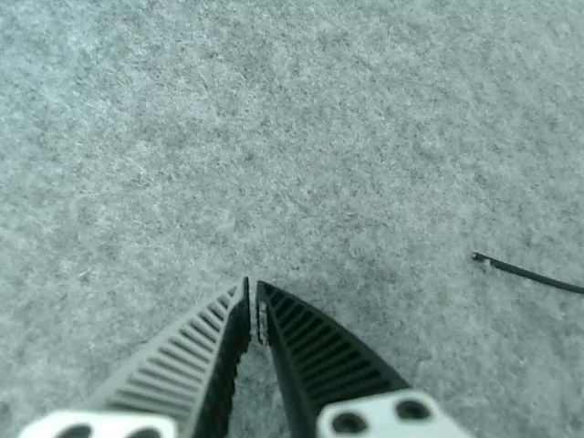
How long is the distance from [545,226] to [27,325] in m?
0.230

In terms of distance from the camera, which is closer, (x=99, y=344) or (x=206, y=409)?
(x=206, y=409)

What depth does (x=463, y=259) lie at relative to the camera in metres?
0.191

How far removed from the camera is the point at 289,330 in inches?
4.10

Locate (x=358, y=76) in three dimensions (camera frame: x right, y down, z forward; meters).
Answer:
(0.033, -0.070, 0.200)

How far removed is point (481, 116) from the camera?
218 millimetres

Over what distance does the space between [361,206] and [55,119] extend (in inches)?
4.94

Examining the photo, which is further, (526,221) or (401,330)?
(526,221)

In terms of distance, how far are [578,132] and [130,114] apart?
0.793 ft

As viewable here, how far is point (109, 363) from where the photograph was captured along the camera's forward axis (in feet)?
0.448

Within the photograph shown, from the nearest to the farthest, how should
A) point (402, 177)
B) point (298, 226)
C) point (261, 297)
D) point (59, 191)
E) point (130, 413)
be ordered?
point (130, 413)
point (261, 297)
point (59, 191)
point (298, 226)
point (402, 177)

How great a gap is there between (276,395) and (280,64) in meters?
0.140

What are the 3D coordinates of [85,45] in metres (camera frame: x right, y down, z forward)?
(-0.081, -0.069, 0.163)

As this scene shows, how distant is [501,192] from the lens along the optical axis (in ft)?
0.682

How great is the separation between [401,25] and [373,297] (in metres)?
0.145

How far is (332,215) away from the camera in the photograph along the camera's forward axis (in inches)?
6.94

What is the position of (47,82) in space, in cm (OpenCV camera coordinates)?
(-9.1, -5.1, 15.4)

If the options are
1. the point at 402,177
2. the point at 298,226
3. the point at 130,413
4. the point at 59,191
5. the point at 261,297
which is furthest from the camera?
the point at 402,177

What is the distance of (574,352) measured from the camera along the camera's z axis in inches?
7.72

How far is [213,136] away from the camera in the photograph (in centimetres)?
16.9

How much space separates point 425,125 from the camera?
20.4 centimetres

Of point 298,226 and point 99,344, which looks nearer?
point 99,344

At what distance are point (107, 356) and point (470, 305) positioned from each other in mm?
150
